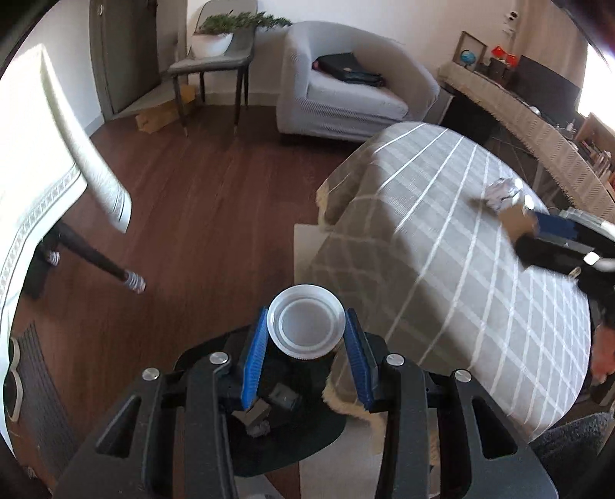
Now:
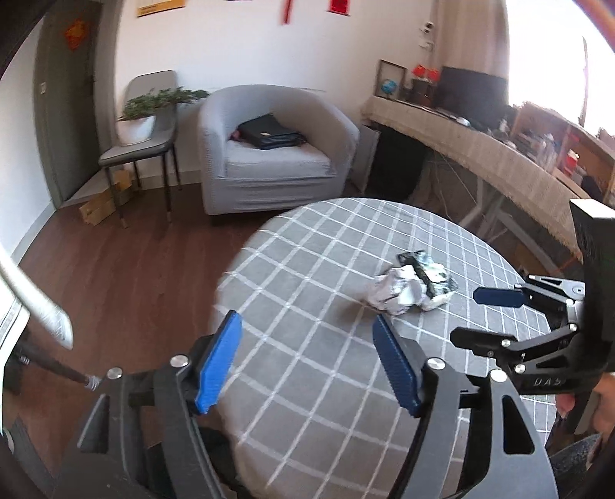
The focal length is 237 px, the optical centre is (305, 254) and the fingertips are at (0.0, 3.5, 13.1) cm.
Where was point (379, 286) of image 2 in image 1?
[498, 187]
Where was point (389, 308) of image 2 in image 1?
[502, 208]
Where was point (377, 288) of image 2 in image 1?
[497, 188]
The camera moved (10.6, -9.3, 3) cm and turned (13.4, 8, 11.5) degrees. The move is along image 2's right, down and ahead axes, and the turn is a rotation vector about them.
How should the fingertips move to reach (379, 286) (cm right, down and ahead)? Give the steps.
Match in image 1: (498, 187)
Lens distortion: too large to triangulate
Depth ≈ 20.6 cm
Right of the camera ≈ 6.7 cm
Down from the camera ≈ 3.0 cm
Offset = (right, down, depth) − fingertips = (6.7, 3.0, 20.6) − (0.0, 3.5, 13.1) = (6.7, -0.5, 7.5) cm
If I closed now, would that point be between the fingertips? no
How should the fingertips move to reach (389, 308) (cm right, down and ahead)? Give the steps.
Match in image 1: (502, 208)
Lens distortion: too large to triangulate
Depth ≈ 20.9 cm
Right of the camera ≈ 7.9 cm
Down from the camera ≈ 5.2 cm
Offset = (right, down, depth) − fingertips = (7.9, 5.2, 20.9) − (0.0, 3.5, 13.1) = (7.9, 1.7, 7.8) cm
If I closed now, would that point be between the fingertips? no
